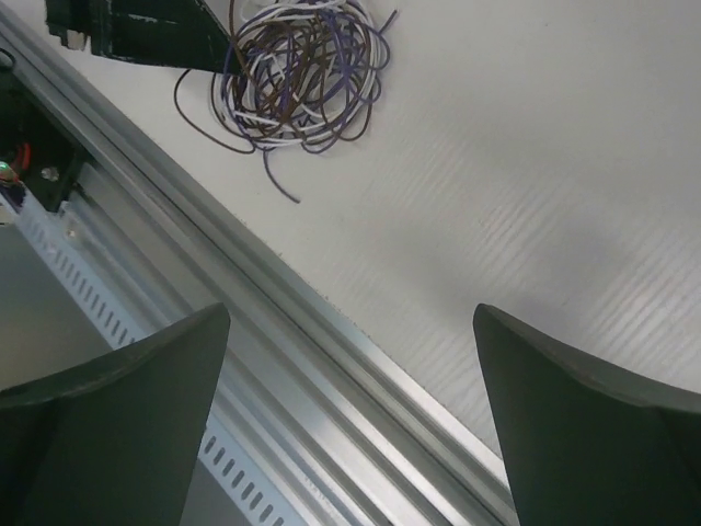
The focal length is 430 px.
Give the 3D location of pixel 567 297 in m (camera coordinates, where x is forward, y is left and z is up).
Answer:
(0.225, -0.112, -0.018)

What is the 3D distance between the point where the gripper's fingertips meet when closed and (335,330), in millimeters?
135

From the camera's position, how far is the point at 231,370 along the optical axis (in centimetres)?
31.5

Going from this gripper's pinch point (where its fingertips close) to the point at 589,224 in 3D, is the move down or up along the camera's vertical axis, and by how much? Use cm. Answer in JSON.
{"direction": "up", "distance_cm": 3.7}

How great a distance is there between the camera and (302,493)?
29.5 cm

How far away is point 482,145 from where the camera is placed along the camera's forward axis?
241 mm

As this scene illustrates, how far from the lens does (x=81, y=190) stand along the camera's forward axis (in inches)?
15.09

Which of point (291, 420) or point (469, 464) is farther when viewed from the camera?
point (291, 420)

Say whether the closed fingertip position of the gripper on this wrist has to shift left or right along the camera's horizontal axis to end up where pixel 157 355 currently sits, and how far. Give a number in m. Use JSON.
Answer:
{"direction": "left", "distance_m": 0.044}

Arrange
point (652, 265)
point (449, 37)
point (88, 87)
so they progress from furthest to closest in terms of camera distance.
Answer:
point (88, 87)
point (449, 37)
point (652, 265)

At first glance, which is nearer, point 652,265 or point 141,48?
point 652,265

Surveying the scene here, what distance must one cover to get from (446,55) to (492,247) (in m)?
0.11

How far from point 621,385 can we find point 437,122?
7.84 inches

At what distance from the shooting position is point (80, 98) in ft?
1.25

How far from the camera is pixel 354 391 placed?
0.28m

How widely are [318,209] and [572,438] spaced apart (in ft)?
0.73

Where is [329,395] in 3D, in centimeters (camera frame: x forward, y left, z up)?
(28.3, 1.6, -8.6)

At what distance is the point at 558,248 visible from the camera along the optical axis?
0.23 meters

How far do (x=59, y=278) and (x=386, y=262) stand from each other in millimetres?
325

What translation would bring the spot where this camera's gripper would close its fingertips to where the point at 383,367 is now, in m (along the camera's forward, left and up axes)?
(0.119, -0.020, -0.047)

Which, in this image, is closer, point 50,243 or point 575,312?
point 575,312

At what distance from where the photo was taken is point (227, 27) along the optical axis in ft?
1.02

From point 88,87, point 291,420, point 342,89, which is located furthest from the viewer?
point 88,87

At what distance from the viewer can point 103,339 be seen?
37.9 cm

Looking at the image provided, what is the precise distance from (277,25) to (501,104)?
153 mm

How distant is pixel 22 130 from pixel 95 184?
0.328 ft

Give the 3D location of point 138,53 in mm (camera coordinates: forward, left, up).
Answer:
(249, 124, 121)
